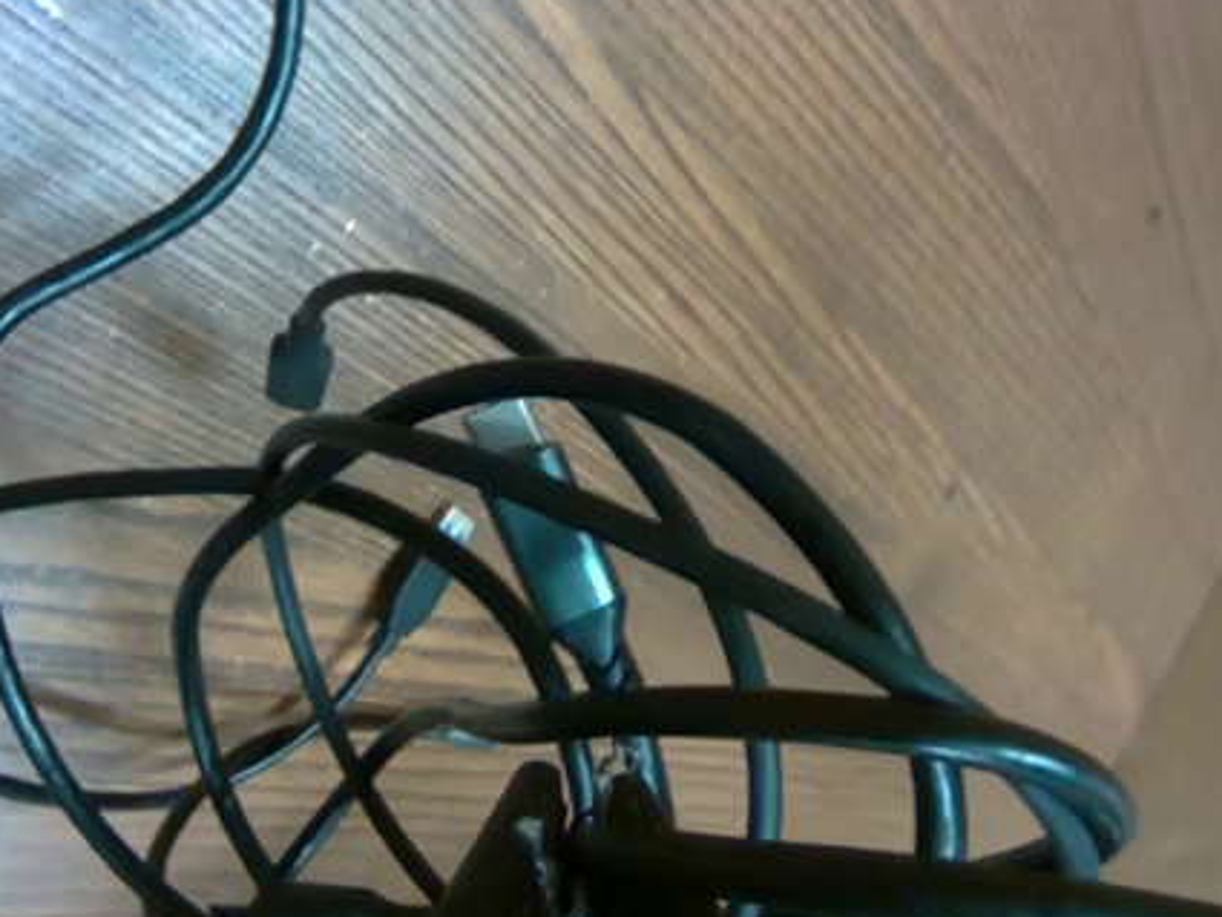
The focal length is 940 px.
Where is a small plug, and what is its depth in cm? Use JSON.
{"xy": [300, 357], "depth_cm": 23.2}
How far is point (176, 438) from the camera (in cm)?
22.7
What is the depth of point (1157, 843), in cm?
82.2
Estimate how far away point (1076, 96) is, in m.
0.428
